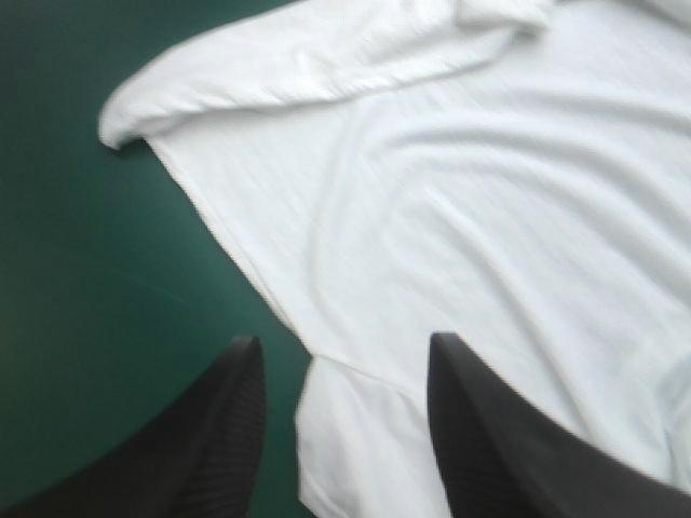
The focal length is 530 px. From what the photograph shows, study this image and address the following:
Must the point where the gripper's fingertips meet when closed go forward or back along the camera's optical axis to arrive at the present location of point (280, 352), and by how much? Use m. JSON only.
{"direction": "forward", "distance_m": 0.240}

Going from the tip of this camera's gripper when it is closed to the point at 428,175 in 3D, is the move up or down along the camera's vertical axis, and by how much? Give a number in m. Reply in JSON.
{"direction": "up", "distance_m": 0.074}

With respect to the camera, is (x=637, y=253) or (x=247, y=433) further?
(x=637, y=253)

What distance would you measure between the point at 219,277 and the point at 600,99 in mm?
306

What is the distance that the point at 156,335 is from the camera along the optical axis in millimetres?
364

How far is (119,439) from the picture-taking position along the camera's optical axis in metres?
0.347

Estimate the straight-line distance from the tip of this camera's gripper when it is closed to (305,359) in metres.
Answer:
0.247

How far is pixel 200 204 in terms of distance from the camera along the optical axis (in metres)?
0.387

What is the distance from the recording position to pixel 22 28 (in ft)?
1.408

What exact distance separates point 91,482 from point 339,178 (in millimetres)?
335

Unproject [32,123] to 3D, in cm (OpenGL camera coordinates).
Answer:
(-23.2, 8.2, -40.6)

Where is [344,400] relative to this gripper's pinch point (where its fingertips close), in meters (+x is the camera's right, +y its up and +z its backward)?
(0.001, -0.080, -0.232)

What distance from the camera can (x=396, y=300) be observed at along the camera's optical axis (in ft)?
1.210

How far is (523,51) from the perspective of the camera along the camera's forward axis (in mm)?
417

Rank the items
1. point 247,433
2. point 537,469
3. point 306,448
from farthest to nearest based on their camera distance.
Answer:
point 306,448 > point 247,433 > point 537,469

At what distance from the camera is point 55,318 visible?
367 millimetres

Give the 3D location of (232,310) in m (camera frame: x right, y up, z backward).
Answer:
(-0.075, -0.054, -0.368)

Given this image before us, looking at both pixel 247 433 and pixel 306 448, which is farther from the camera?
pixel 306 448

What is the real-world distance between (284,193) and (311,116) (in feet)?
0.214

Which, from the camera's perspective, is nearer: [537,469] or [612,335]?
[537,469]

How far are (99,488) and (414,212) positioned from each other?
1.095 feet

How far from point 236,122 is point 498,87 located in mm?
201

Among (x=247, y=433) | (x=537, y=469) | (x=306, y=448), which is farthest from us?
(x=306, y=448)

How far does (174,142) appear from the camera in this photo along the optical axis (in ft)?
1.316

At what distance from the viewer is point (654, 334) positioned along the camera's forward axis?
0.357 m

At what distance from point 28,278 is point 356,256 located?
0.228 meters

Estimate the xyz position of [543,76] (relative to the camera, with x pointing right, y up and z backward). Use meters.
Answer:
(0.155, 0.120, -0.412)
